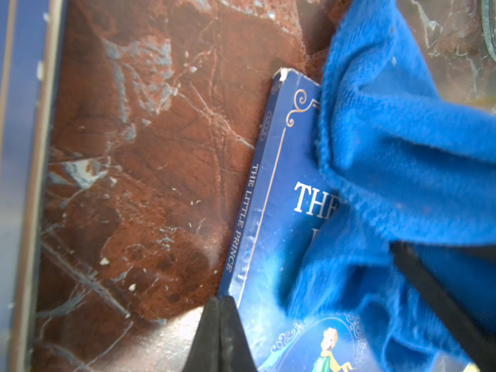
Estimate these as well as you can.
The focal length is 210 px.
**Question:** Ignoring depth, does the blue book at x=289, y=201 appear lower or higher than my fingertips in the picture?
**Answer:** higher

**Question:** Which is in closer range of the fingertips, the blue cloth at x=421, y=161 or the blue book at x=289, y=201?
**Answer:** the blue book

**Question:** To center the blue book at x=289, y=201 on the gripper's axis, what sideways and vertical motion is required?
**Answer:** right by 1.4 inches, up by 1.4 inches

